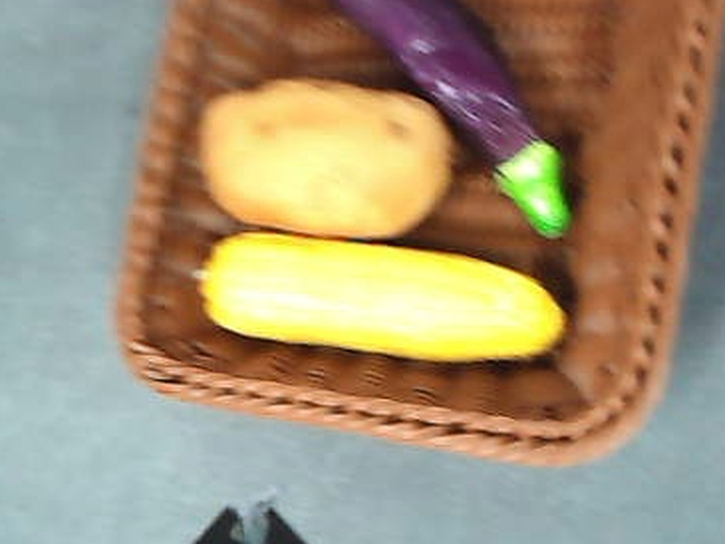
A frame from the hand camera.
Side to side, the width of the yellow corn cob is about 4.0 cm.
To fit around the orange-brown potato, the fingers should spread 5.6 cm.
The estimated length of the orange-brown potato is 9.5 cm.
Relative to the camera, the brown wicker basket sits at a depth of 29.4 cm.
